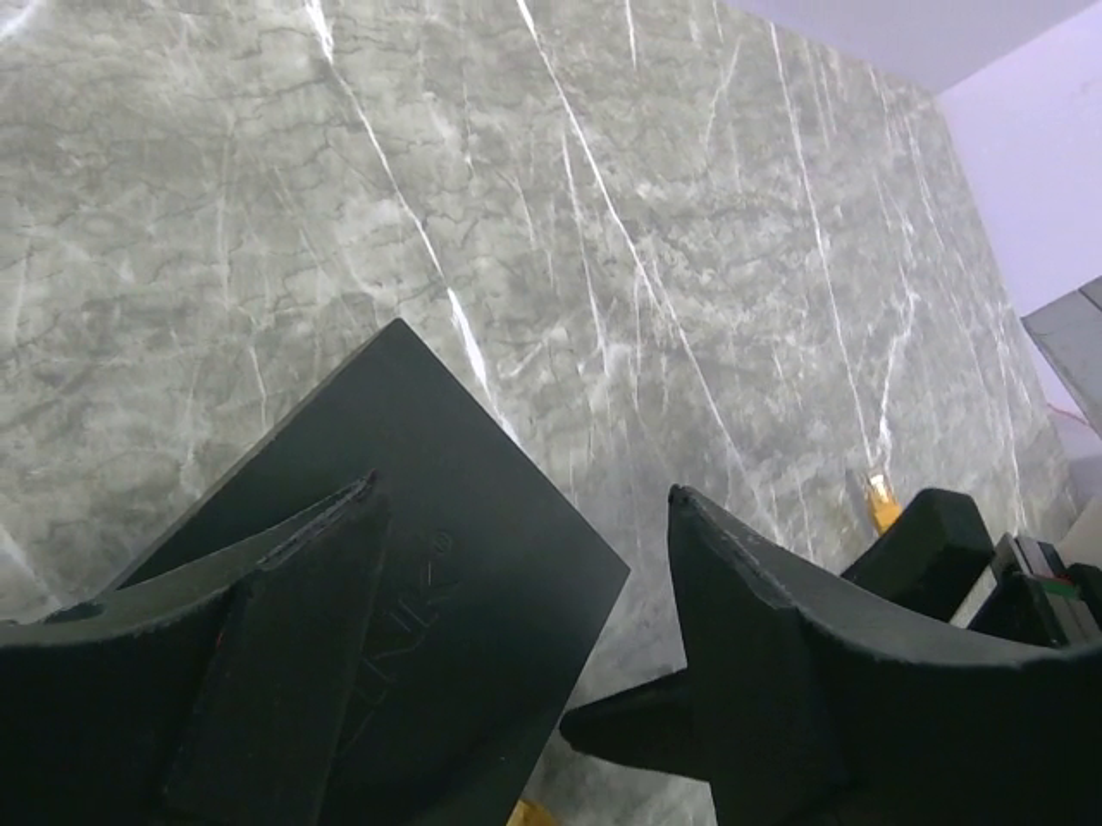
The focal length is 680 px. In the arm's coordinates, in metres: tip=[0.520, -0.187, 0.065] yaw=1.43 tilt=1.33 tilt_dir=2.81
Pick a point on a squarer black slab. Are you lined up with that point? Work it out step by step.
Squarer black slab: at (500, 589)
Going straight down, the gripper lands at: (462, 517)
Gap right in the image ~ 0.012 m
Gap up in the image ~ -0.016 m
Image right, in the arm's axes = (cos(yaw), sin(yaw)) = (cos(1.43), sin(1.43)) = (0.140, 0.990)
Image up, in the arm's axes = (-sin(yaw), cos(yaw)) = (-0.990, 0.140)
Move = gap right * image right + gap up * image up = 0.012 * (0.140, 0.990) + (-0.016) * (-0.990, 0.140) = (0.018, 0.010) m
Target = tip + move = (0.520, -0.187) + (0.018, 0.010) = (0.538, -0.177) m
Length of the move = sqrt(0.018**2 + 0.010**2) = 0.021 m
Lined up (within 0.02 m)? 0.021 >= 0.02, so no
